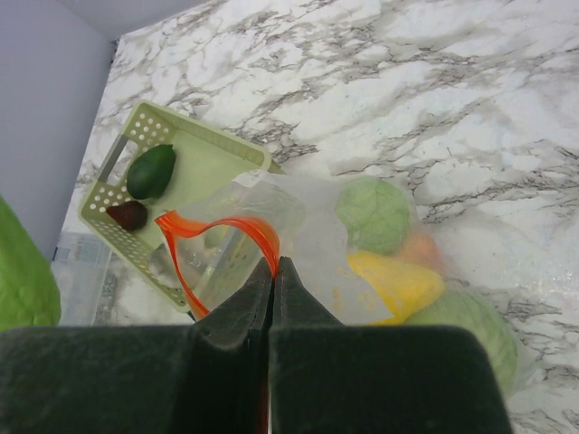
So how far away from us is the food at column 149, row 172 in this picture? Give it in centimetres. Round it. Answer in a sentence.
From where the picture was taken, the food at column 149, row 172 is about 54 cm away.

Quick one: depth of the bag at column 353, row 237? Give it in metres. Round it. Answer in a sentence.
In this image, the depth of the bag at column 353, row 237 is roughly 0.33 m.

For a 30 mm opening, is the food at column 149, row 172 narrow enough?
No.

